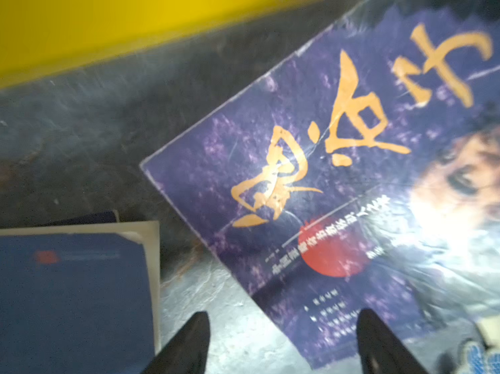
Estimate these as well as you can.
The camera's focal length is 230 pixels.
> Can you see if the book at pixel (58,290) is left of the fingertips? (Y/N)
Y
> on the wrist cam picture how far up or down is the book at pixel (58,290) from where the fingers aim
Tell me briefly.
Move 0.011 m up.
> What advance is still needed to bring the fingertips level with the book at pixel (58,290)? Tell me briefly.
Roughly 0.010 m.
